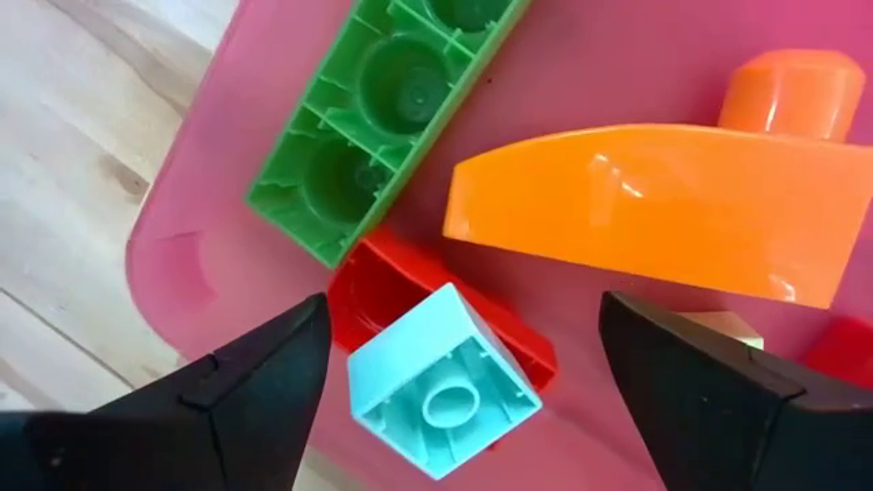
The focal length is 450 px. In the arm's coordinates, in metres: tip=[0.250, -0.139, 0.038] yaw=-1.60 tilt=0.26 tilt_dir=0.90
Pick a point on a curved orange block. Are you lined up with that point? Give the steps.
Curved orange block: at (655, 205)
Spot straight below the gripper: (477, 319)
Error right in the picture ≈ 0.041 m
Error up in the picture ≈ 0.028 m
Picture right, in the arm's axes = (cos(yaw), sin(yaw)) = (cos(-1.60), sin(-1.60)) = (-0.029, -1.000)
Picture up, in the arm's axes = (-sin(yaw), cos(yaw)) = (1.000, -0.029)
Move = error right × picture right + error up × picture up = 0.041 × (-0.029, -1.000) + 0.028 × (1.000, -0.029) = (0.027, -0.042) m
New position = tip + move = (0.250, -0.139) + (0.027, -0.042) = (0.277, -0.181) m
Distance to move = √(0.027² + (-0.042)²) = 0.050 m
Lined up (within 0.02 m)? 0.050 ≥ 0.02, so no
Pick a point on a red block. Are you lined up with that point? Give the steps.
Red block: at (375, 295)
Spot straight below the gripper: (477, 319)
Error right in the picture ≈ -0.029 m
Error up in the picture ≈ 0.002 m
Picture right, in the arm's axes = (cos(yaw), sin(yaw)) = (cos(-1.60), sin(-1.60)) = (-0.029, -1.000)
Picture up, in the arm's axes = (-sin(yaw), cos(yaw)) = (1.000, -0.029)
Move = error right × picture right + error up × picture up = -0.029 × (-0.029, -1.000) + 0.002 × (1.000, -0.029) = (0.003, 0.029) m
New position = tip + move = (0.250, -0.139) + (0.003, 0.029) = (0.253, -0.110) m
Distance to move = √(0.003² + 0.029²) = 0.029 m
Lined up (within 0.02 m)? 0.029 ≥ 0.02, so no
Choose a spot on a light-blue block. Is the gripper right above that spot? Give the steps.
Light-blue block: at (444, 382)
Spot straight below the gripper: (477, 319)
Error right in the picture ≈ -0.005 m
Error up in the picture ≈ -0.006 m
Picture right, in the arm's axes = (cos(yaw), sin(yaw)) = (cos(-1.60), sin(-1.60)) = (-0.029, -1.000)
Picture up, in the arm's axes = (-sin(yaw), cos(yaw)) = (1.000, -0.029)
Move = error right × picture right + error up × picture up = -0.005 × (-0.029, -1.000) + (-0.006) × (1.000, -0.029) = (-0.006, 0.005) m
New position = tip + move = (0.250, -0.139) + (-0.006, 0.005) = (0.244, -0.134) m
Distance to move = √((-0.006)² + 0.005²) = 0.008 m
Lined up (within 0.02 m)? 0.008 < 0.02, so yes
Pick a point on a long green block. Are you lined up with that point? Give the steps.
Long green block: at (382, 116)
Spot straight below the gripper: (477, 319)
Error right in the picture ≈ -0.028 m
Error up in the picture ≈ 0.050 m
Picture right, in the arm's axes = (cos(yaw), sin(yaw)) = (cos(-1.60), sin(-1.60)) = (-0.029, -1.000)
Picture up, in the arm's axes = (-sin(yaw), cos(yaw)) = (1.000, -0.029)
Move = error right × picture right + error up × picture up = -0.028 × (-0.029, -1.000) + 0.050 × (1.000, -0.029) = (0.051, 0.027) m
New position = tip + move = (0.250, -0.139) + (0.051, 0.027) = (0.301, -0.112) m
Distance to move = √(0.051² + 0.027²) = 0.058 m
Lined up (within 0.02 m)? 0.058 ≥ 0.02, so no
